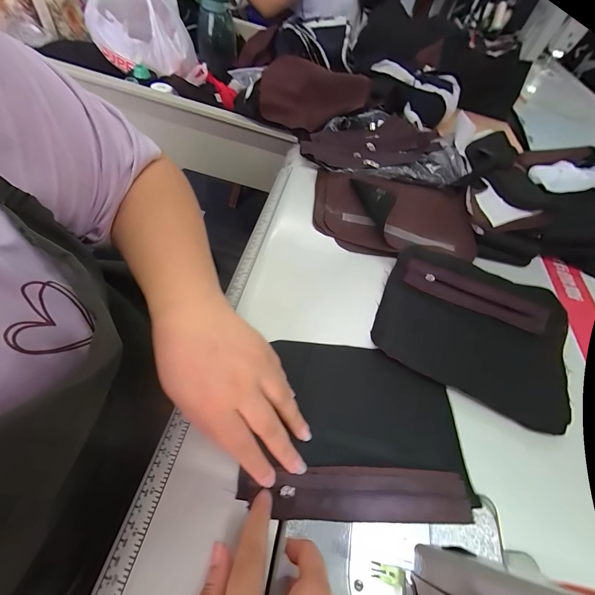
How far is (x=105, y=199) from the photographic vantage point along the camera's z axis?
24.4 cm

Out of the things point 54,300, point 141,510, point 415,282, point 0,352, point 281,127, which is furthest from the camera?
point 281,127

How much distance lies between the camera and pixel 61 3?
0.547 m

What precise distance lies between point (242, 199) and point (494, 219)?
3.989ft

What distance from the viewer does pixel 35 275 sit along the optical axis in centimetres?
17.8

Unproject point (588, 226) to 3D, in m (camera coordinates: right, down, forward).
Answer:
(0.428, -0.104, 0.409)

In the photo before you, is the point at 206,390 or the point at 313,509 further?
the point at 313,509

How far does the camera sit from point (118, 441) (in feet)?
0.900

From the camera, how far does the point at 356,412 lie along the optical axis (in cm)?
28.7

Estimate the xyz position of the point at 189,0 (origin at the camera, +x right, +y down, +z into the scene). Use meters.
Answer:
(-0.263, -0.723, 0.676)

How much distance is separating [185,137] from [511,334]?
0.680 m

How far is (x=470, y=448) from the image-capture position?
10.55 inches

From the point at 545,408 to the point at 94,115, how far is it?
54.7 centimetres

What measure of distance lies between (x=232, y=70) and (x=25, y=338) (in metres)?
0.677

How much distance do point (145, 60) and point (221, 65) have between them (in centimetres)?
16.2

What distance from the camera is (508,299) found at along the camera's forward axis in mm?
343

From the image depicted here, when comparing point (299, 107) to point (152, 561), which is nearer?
point (152, 561)

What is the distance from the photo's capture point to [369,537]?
0.218 meters

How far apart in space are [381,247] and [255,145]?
1.190 ft

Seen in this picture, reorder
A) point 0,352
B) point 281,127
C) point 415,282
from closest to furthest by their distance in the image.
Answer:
point 0,352, point 415,282, point 281,127

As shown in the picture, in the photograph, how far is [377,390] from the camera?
0.291 metres

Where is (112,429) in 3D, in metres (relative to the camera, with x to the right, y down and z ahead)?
(-0.185, 0.132, 0.278)

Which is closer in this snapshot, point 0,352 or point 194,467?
point 0,352
